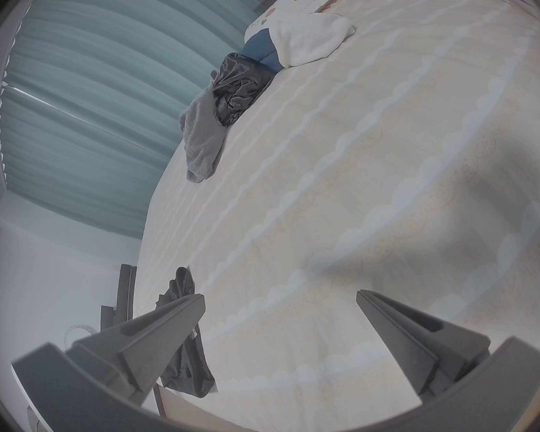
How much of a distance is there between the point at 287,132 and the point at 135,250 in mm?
2966

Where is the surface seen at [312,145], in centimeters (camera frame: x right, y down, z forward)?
(4.7, -7.9, 17.5)

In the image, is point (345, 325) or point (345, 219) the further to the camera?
point (345, 219)

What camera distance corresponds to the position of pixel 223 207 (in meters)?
0.276

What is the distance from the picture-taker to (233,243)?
8.90 inches

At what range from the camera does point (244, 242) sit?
21.0cm

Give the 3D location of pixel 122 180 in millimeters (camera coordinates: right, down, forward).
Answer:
(-1676, -387, 1517)

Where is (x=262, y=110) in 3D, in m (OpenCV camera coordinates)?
(-0.016, -0.202, 0.289)

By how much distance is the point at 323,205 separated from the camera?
0.477ft

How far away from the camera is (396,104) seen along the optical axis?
112 mm

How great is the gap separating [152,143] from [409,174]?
6.200ft

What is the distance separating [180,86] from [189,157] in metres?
1.281

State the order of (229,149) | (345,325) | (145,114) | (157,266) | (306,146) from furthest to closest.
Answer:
(145,114), (157,266), (229,149), (306,146), (345,325)

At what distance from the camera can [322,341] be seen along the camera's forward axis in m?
0.107

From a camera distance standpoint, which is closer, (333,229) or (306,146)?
(333,229)

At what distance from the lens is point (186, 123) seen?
1.102 feet

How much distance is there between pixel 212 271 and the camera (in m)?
0.248

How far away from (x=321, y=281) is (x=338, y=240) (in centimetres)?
3.5

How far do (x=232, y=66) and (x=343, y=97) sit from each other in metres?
0.284

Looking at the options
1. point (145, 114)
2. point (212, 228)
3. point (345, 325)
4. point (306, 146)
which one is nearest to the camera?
point (345, 325)

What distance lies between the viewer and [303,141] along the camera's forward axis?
0.186 meters

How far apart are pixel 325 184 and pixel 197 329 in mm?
294

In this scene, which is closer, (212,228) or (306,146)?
(306,146)
